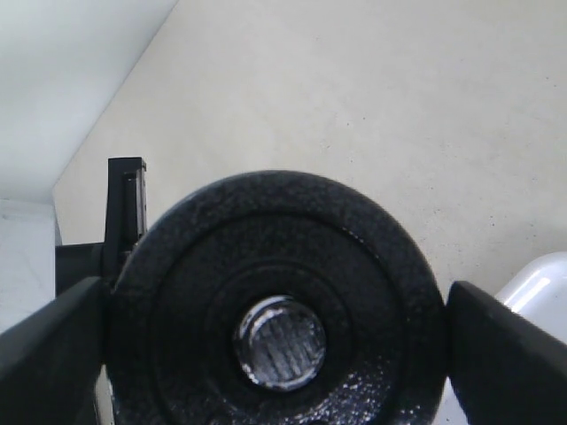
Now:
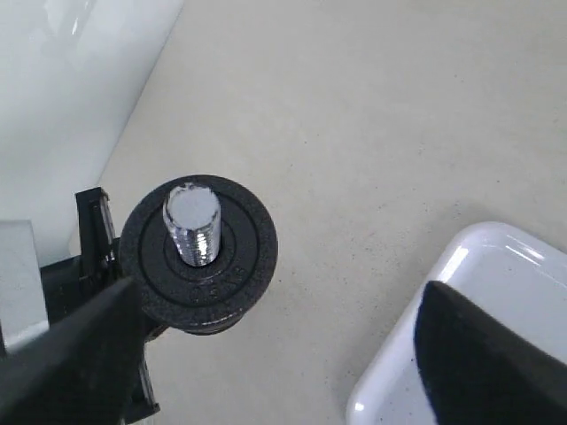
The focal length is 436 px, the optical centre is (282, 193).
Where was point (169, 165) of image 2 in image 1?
[179, 123]
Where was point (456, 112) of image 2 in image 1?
[544, 120]
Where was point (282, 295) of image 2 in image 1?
hidden
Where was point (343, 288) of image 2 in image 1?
hidden
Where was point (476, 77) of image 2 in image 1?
out of view
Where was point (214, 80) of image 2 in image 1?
[243, 37]
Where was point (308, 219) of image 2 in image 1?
hidden
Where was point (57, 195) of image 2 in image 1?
[46, 136]
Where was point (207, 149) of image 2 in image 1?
[227, 113]
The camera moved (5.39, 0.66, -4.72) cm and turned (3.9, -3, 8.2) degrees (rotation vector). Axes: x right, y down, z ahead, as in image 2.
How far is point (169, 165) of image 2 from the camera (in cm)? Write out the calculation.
Match in image 1: (179, 123)
Lens distortion: small
With the camera's turn undone = (179, 123) rotated by (-3.9, 3, -8.2) degrees = (197, 167)
Parallax in x = 197 − 169 = 28 px
Pixels from centre = 197 − 282 = -85 px
Depth = (focal length × move right − pixels from centre × move ahead) ÷ parallax = (436 × 5.39 − (-85) × (-4.72)) ÷ 28 = (2350.04 − 401.2) ÷ 28 = 1948.84 ÷ 28 = 69.6 cm
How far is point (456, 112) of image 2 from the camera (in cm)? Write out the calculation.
Match in image 1: (544, 120)
Lens distortion: small
With the camera's turn undone = (544, 120) rotated by (-3.9, 3, -8.2) degrees = (561, 109)
Parallax in x = 561 − 456 = 105 px
Pixels from centre = 561 − 282 = 279 px
Depth = (focal length × move right − pixels from centre × move ahead) ÷ parallax = (436 × 5.39 − 279 × (-4.72)) ÷ 105 = (2350.04 − (-1316.88)) ÷ 105 = 3666.92 ÷ 105 = 34.9 cm
